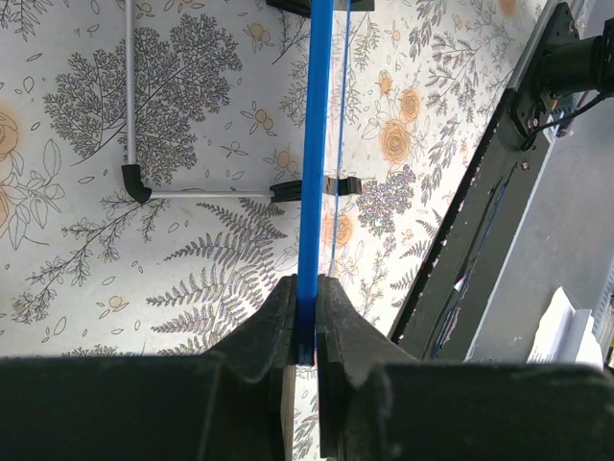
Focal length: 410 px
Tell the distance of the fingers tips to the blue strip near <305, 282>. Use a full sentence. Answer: The gap between the jaw tips and the blue strip near <305, 282> is about 1.2 in.
